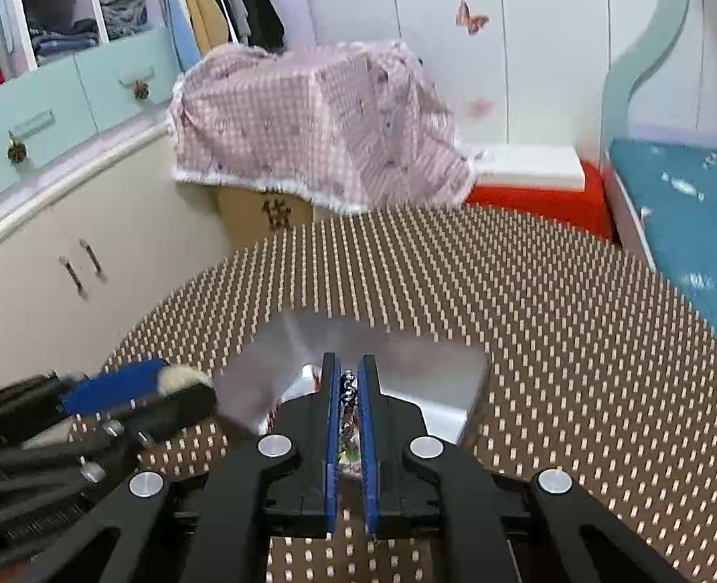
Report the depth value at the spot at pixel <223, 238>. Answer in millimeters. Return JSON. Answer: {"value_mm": 1295}
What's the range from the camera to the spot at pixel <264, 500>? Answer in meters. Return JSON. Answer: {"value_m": 0.069}
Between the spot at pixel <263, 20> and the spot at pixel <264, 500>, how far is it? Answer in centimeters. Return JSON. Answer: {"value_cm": 160.0}
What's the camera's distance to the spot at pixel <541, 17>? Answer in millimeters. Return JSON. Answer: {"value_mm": 1125}
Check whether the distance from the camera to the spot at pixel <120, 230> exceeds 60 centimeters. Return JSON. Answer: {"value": true}
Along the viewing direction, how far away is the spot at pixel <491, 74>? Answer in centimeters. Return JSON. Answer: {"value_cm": 133.4}
